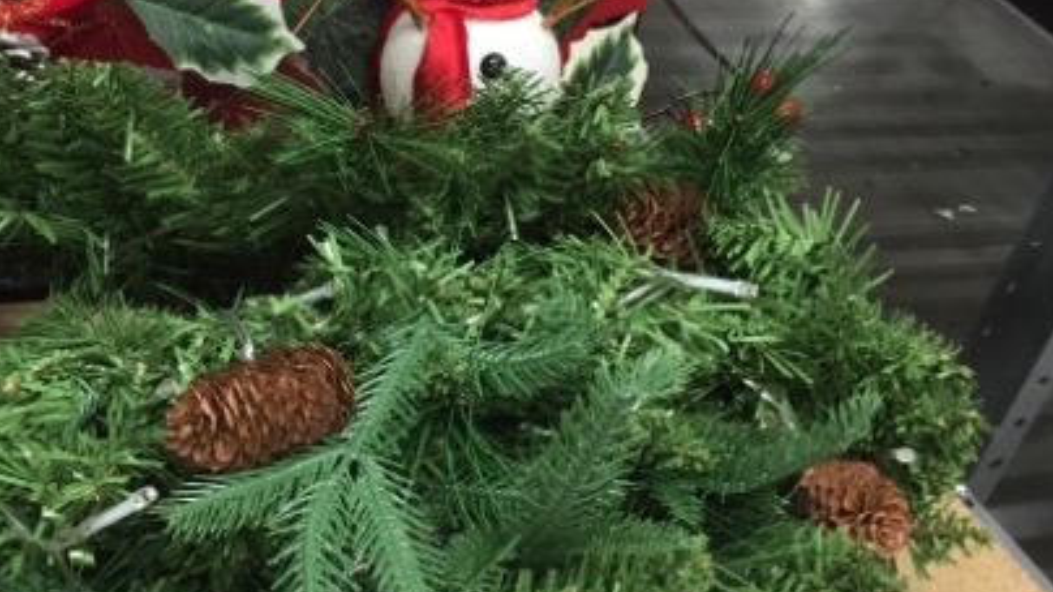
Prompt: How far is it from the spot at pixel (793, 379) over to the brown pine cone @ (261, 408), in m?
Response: Straight-line distance, the spot at pixel (793, 379) to the brown pine cone @ (261, 408): 0.207 meters.

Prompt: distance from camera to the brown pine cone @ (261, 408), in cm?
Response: Measured from the camera, the brown pine cone @ (261, 408) is 76.0 centimeters away.

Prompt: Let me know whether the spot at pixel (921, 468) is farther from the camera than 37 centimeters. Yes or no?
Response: Yes

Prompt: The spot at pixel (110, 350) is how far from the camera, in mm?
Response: The distance between the lens and the spot at pixel (110, 350) is 796 millimeters.

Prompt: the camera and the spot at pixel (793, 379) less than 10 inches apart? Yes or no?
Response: No

